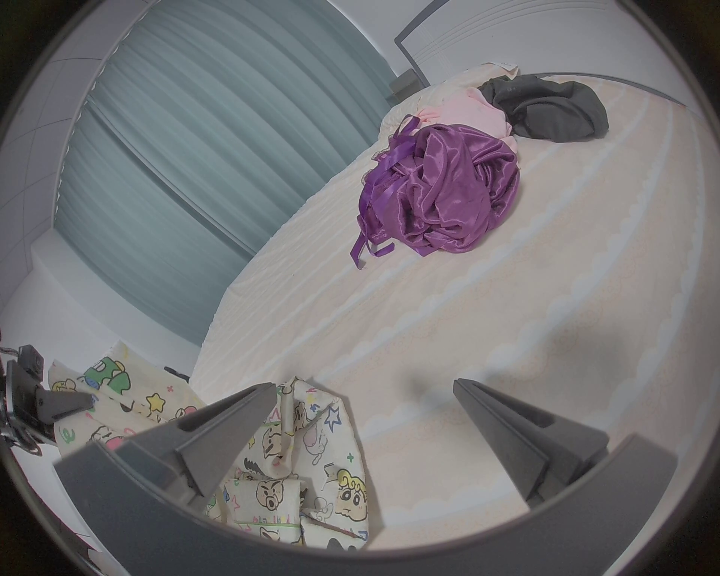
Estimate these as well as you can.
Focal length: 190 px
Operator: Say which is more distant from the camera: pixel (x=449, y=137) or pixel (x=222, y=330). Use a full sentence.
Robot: Of pixel (x=449, y=137) and pixel (x=222, y=330), the more distant from the viewpoint is pixel (x=222, y=330).
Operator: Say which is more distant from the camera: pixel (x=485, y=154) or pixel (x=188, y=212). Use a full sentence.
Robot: Of pixel (x=485, y=154) and pixel (x=188, y=212), the more distant from the viewpoint is pixel (x=188, y=212).
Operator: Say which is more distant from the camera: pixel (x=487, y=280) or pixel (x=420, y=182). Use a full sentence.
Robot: Of pixel (x=487, y=280) and pixel (x=420, y=182), the more distant from the viewpoint is pixel (x=420, y=182).
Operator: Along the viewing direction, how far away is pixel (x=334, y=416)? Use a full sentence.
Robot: Pixel (x=334, y=416) has a depth from the camera of 0.171m.
